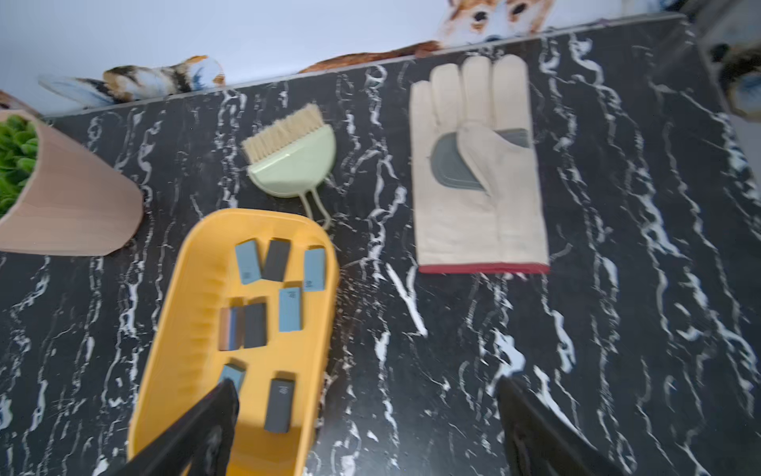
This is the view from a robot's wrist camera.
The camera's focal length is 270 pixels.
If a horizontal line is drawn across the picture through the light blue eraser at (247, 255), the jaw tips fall below it.
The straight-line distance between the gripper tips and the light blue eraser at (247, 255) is 10.5 inches.
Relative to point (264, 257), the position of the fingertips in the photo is lower.
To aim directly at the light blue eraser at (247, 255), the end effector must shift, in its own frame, down.
